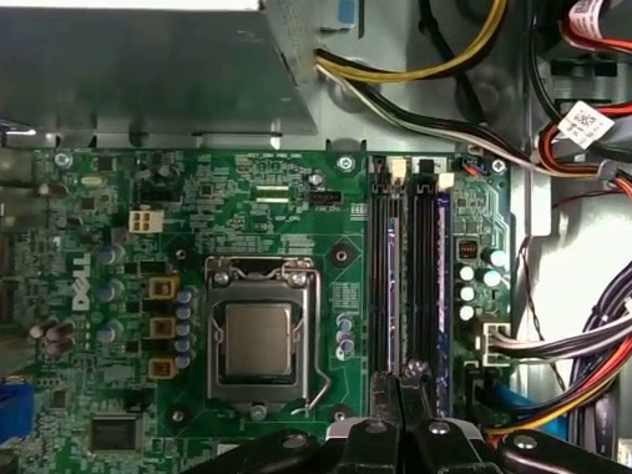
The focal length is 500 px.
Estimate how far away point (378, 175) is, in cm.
23.0
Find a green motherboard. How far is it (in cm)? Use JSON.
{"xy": [158, 207], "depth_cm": 23.1}
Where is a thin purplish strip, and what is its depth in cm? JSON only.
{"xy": [394, 270], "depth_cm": 22.7}
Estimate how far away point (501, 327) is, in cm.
22.8
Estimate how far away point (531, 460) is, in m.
0.10
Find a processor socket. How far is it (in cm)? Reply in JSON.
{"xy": [259, 336], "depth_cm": 22.5}
